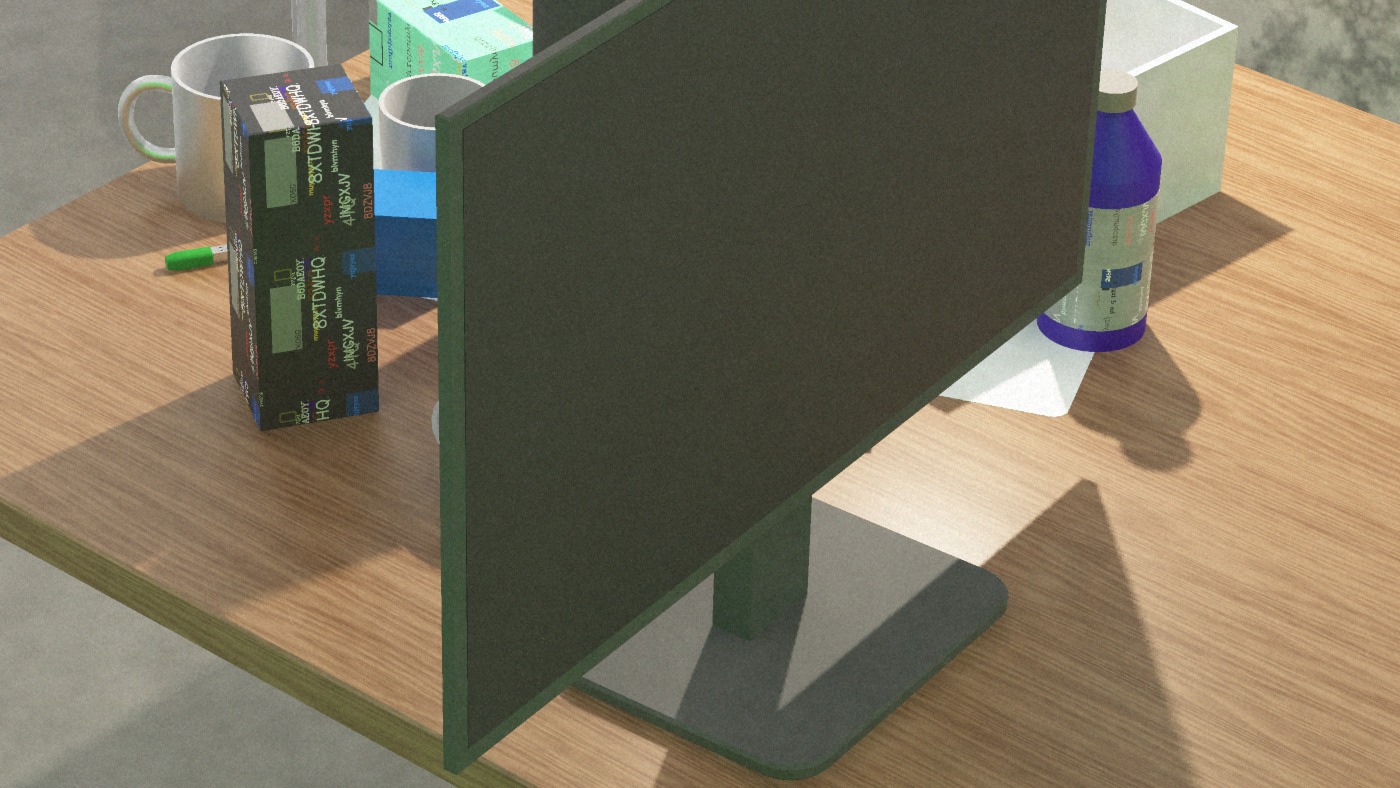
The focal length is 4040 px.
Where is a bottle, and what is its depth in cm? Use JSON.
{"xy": [1113, 230], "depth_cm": 241.5}
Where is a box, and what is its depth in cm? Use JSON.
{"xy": [301, 245], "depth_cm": 230.7}
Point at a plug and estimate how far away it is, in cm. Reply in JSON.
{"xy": [196, 258], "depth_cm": 251.3}
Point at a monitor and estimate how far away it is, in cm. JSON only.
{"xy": [734, 350], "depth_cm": 204.1}
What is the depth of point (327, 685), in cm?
217.1
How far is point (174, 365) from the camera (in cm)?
242.4
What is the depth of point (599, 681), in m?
2.15
